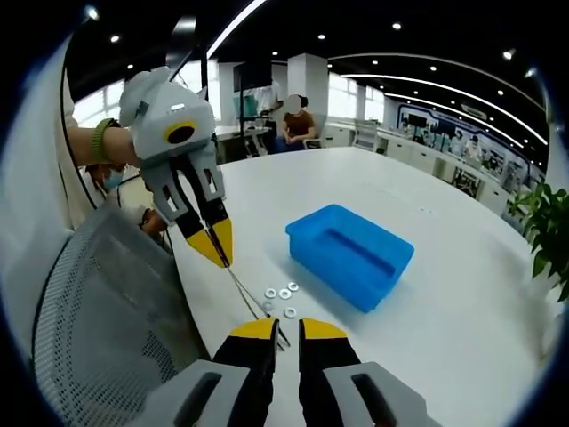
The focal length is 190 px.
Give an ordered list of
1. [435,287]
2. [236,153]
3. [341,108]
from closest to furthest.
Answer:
[435,287]
[236,153]
[341,108]

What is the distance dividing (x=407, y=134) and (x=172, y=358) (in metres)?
5.65

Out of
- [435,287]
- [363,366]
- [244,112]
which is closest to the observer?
[363,366]

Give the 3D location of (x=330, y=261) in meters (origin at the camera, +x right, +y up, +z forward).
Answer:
(0.053, -0.042, 0.224)

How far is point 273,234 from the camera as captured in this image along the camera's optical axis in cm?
34.3

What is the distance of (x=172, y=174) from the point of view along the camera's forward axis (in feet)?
0.49

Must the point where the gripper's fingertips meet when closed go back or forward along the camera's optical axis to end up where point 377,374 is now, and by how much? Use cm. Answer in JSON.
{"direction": "back", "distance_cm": 8.1}

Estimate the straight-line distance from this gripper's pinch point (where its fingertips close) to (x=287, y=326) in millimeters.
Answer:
92

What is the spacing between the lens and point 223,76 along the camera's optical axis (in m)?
2.99

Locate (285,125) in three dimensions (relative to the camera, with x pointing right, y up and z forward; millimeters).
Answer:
(-17, 1232, 2048)

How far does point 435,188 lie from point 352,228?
0.63 meters

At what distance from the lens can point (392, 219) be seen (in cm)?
39.5

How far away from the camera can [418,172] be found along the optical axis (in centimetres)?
79.2

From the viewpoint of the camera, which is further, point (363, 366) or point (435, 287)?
point (435, 287)

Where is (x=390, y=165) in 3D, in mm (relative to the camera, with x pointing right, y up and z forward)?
(519, 308, 804)

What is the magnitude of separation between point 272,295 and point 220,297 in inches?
2.80

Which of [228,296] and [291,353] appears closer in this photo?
[291,353]

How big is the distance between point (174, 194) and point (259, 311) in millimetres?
166

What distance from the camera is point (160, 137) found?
0.345 ft

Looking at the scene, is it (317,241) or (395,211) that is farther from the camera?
(395,211)

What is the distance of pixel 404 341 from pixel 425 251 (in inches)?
8.26

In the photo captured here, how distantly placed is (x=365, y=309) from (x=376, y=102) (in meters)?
7.01

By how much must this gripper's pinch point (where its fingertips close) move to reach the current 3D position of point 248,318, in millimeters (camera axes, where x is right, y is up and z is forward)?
(-51, -49, 81)

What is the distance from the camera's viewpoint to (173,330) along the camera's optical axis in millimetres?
187

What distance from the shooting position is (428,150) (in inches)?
69.95

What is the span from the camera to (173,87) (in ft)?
0.32

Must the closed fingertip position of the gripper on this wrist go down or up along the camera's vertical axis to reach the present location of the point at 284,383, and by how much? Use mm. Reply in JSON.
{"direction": "down", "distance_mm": 96}
